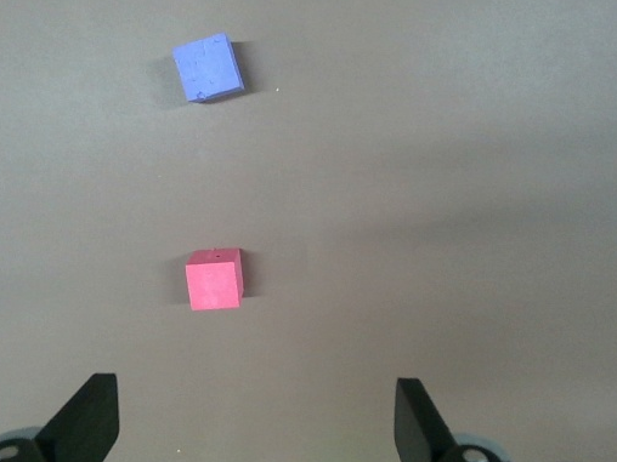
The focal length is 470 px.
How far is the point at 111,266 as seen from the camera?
612mm

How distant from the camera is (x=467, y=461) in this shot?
10.6 cm

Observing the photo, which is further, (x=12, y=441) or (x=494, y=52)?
(x=494, y=52)

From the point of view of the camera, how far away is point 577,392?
2.265 ft

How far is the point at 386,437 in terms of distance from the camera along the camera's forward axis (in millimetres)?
693

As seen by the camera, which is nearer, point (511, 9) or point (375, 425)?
point (511, 9)

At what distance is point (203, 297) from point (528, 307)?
438 mm

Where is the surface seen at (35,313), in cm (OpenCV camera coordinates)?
(-37.2, 11.3, 62.2)

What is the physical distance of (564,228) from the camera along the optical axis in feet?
2.071

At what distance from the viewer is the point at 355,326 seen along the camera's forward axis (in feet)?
2.129

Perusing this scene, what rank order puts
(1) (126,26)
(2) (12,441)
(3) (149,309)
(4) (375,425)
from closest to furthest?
(2) (12,441), (1) (126,26), (3) (149,309), (4) (375,425)

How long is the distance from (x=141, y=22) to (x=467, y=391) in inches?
25.65

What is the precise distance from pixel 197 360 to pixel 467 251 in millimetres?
395

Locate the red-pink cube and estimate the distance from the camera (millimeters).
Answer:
(215, 280), 563 millimeters

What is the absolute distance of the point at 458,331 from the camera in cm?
65.9

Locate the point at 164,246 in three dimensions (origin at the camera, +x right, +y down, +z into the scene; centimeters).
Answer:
(-18.9, 2.1, 60.9)

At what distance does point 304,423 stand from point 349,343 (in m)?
0.141

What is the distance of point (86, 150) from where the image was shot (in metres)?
0.575
